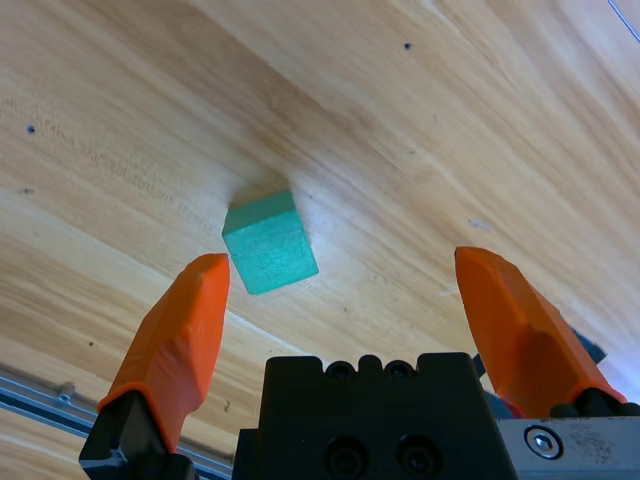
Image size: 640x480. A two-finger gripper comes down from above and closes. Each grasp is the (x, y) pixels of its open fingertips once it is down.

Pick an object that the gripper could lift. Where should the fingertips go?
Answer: [[221, 252], [321, 216]]

